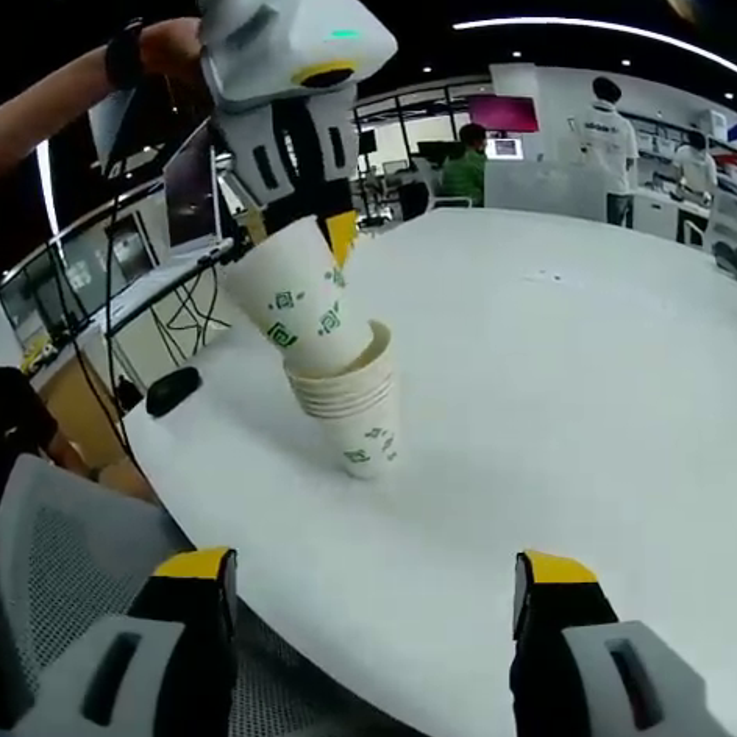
Operator: To pick up the white paper cup at (x=286, y=283), how wide is it across, in centimeters?
Robot: 5.5 cm
Operator: For this photo, is the white paper cup at (x=286, y=283) or the black mouse at (x=175, y=386) closer to the camera?
Robot: the white paper cup
